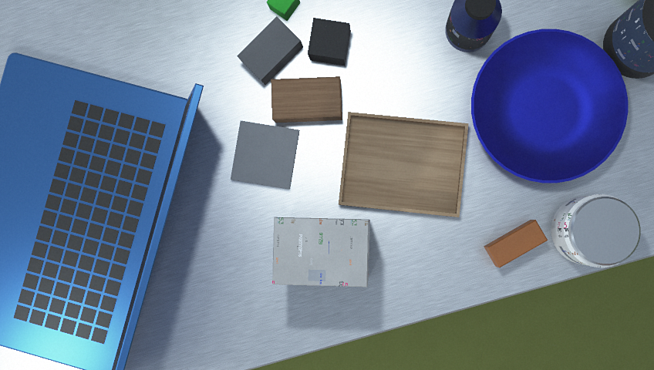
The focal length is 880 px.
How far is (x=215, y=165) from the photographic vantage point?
1028 mm

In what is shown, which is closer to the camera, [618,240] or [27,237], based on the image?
[618,240]

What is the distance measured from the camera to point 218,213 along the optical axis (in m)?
1.025

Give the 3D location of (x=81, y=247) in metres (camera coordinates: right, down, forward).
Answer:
(-0.285, 0.072, 1.021)

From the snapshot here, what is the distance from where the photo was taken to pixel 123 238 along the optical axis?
40.05 inches

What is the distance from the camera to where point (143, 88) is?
1025 millimetres

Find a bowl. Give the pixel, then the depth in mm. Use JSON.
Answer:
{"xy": [549, 105], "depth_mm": 1005}

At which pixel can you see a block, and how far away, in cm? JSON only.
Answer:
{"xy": [306, 99], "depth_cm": 98.8}

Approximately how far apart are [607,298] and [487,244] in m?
0.752

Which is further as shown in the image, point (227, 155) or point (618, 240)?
point (227, 155)

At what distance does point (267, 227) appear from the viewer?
1.021 meters

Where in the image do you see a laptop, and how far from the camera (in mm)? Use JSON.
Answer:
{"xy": [82, 206], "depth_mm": 1022}

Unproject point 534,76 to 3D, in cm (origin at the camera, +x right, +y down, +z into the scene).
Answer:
(23.8, -12.4, 100.7)

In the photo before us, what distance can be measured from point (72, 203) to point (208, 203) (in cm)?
15.8

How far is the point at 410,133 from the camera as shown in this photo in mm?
1014

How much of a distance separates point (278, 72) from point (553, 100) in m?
0.318

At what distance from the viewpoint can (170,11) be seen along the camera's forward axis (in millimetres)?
1039

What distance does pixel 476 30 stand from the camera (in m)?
0.922
